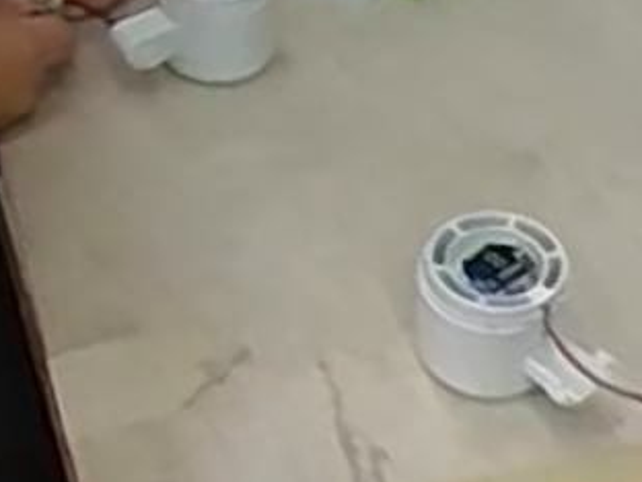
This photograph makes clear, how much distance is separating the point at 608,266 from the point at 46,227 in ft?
0.83

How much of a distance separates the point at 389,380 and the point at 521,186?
140 mm

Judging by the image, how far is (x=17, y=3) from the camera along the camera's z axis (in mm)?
745

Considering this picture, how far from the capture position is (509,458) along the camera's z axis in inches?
23.63

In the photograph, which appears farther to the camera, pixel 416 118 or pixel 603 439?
pixel 416 118

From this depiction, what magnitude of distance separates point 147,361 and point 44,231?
9.4cm

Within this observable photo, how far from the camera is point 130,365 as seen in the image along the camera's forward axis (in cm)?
63.2

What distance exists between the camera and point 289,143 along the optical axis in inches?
29.29

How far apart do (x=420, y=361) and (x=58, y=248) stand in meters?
0.17

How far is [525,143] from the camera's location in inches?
28.81

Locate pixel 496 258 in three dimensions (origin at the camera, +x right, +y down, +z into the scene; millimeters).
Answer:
(69, 7, 614)

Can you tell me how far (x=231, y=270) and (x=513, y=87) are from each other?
0.17 meters

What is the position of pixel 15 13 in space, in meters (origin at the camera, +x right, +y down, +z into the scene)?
(-0.144, -0.107, 0.742)

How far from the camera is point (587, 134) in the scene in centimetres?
73.6

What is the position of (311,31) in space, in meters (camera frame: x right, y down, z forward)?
(-0.005, -0.104, 0.781)

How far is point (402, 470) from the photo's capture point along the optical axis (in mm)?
597

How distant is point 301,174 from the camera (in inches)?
28.75

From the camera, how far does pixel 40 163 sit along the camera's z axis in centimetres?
72.2

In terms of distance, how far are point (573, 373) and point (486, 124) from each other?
17.7cm
